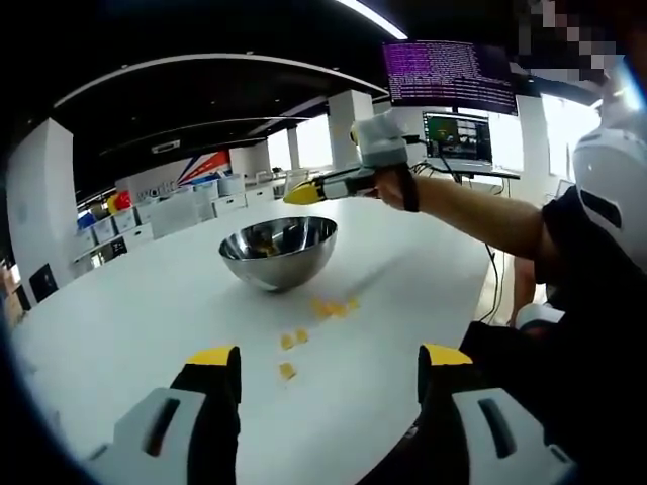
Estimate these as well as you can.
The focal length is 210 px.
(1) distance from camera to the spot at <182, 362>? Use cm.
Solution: 19.7
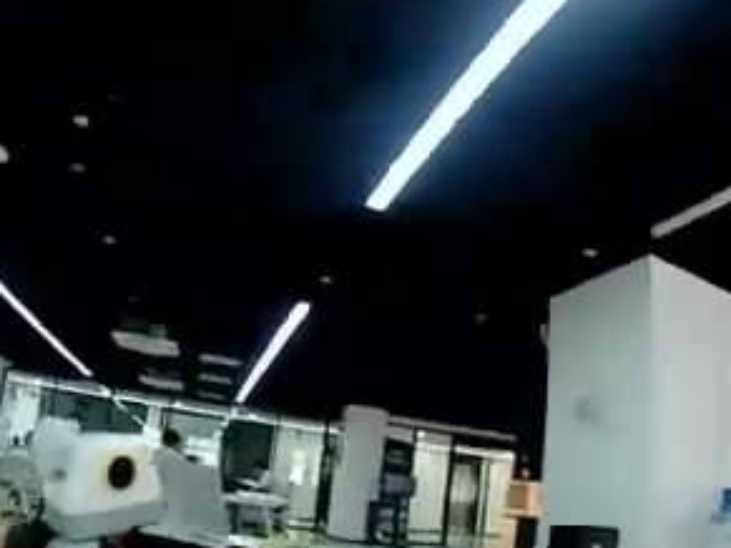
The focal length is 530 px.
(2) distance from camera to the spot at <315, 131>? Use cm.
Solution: 276.8
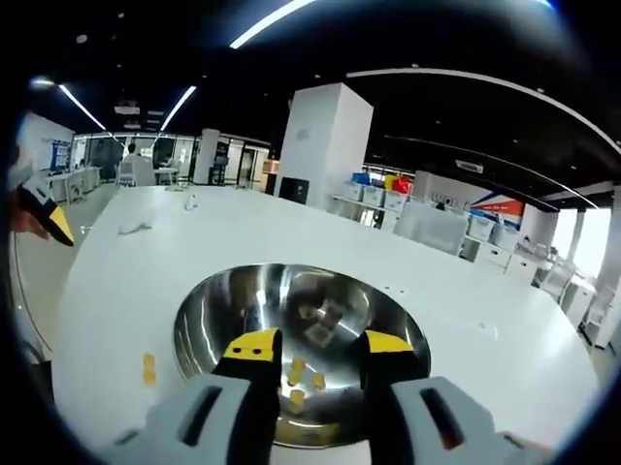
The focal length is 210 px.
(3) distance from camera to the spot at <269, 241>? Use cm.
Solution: 56.4
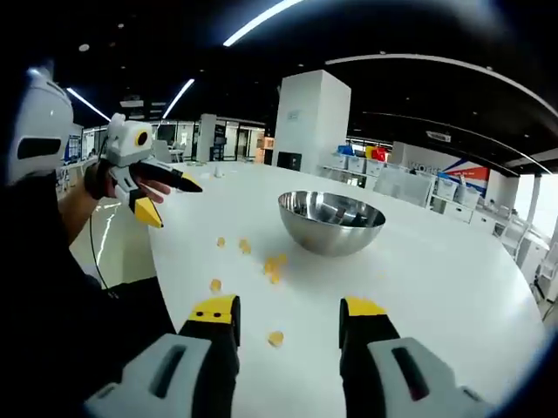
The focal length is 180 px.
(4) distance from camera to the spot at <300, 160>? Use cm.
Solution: 305.2
